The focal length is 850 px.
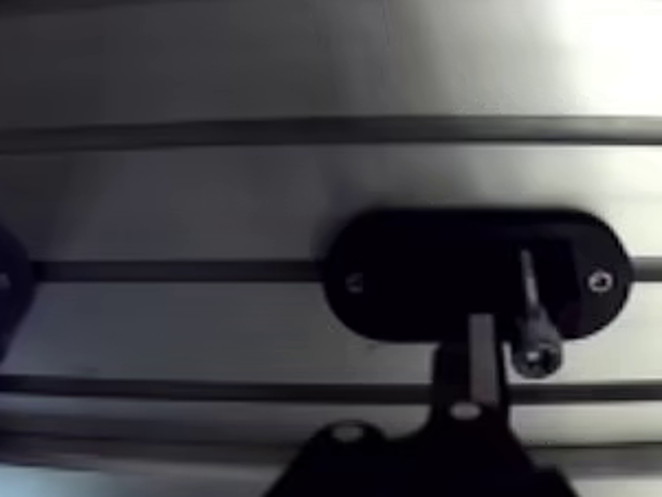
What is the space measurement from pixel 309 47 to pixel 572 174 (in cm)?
9.6

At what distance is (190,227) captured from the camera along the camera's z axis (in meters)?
0.294

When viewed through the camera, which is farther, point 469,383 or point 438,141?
point 438,141

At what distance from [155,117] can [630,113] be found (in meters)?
0.158

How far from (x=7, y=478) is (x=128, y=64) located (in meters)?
0.184

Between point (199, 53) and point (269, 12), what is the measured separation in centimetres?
2.7

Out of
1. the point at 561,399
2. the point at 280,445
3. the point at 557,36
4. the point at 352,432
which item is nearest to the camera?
the point at 352,432

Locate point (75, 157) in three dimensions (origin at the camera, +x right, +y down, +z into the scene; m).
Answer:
(-0.091, -0.032, 0.290)

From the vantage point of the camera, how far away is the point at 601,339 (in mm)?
290

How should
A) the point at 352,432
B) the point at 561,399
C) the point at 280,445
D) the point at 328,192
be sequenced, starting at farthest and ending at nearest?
the point at 280,445, the point at 561,399, the point at 328,192, the point at 352,432

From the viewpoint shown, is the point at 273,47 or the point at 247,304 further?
the point at 247,304

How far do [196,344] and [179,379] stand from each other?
0.023 meters

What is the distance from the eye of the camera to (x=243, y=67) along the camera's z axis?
27.1 centimetres

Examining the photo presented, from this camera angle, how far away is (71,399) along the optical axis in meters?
0.330

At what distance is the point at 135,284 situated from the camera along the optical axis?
30.6 cm

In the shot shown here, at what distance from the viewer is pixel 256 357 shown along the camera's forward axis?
0.310 metres

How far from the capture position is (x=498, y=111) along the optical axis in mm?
265

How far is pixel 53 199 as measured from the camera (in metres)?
0.297

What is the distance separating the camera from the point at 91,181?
0.293m

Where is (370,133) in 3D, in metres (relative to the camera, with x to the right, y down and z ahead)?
(0.013, -0.038, 0.280)

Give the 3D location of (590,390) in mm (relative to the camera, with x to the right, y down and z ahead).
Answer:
(97, 54, 305)

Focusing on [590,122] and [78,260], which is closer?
[590,122]

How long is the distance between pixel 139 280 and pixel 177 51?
0.086 meters
